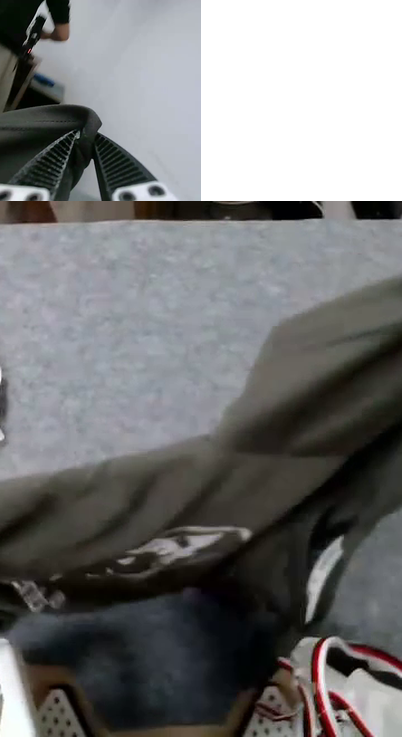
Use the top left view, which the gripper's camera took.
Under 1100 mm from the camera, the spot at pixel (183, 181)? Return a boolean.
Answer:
true
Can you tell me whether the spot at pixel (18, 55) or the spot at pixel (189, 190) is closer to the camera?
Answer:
spot at pixel (189, 190)
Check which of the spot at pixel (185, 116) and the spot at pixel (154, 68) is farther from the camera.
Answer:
spot at pixel (154, 68)
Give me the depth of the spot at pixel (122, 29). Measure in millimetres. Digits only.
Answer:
1220
